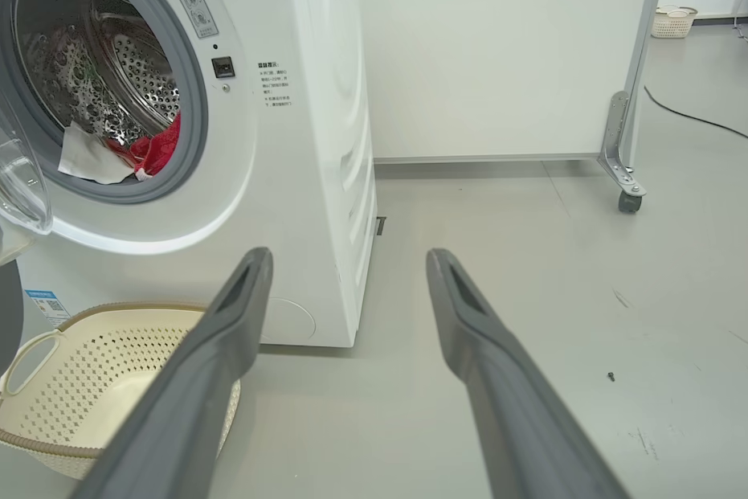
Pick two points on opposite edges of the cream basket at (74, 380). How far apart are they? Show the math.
True span ≈ 23.1 cm
Opposite edges: (24, 450), (131, 303)
Apparent span = sqrt((131 - 24)^2 + (450 - 303)^2) = 182 px
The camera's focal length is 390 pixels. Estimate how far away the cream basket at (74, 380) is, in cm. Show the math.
Distance = focal length * true span / apparent span = 390 * 23.1 / 182 = 49.5 cm
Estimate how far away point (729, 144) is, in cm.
96.5
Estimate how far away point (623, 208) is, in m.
0.80
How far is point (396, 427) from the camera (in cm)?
49.8
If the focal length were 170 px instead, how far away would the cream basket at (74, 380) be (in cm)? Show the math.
Distance = focal length * true span / apparent span = 170 * 23.1 / 182 = 21.6 cm
